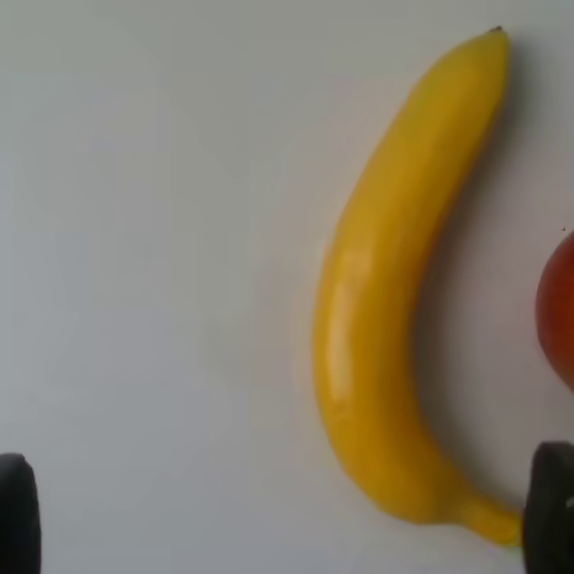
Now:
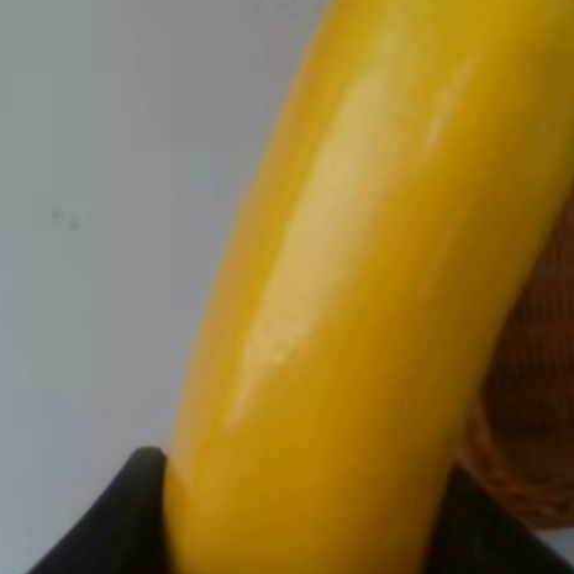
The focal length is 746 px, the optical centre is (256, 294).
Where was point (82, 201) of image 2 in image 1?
out of view
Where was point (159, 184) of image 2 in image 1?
out of view
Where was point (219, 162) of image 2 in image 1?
out of view
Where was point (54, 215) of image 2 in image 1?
out of view
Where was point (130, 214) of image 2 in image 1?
out of view
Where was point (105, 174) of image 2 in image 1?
out of view
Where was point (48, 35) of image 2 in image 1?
out of view
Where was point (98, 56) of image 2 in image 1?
out of view
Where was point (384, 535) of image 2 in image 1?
on the gripper
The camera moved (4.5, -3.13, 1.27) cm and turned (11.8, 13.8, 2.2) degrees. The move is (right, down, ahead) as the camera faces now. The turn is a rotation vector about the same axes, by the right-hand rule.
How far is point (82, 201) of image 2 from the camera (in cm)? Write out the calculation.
Same point in image 1: out of view, so can't triangulate
Estimated depth ≈ 31.5 cm
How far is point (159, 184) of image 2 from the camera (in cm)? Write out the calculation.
Same point in image 1: out of view, so can't triangulate
Estimated depth ≈ 32.3 cm
